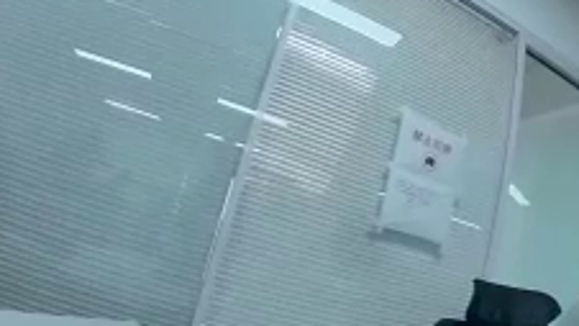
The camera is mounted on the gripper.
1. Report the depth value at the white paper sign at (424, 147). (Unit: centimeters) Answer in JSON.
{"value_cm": 143.8}
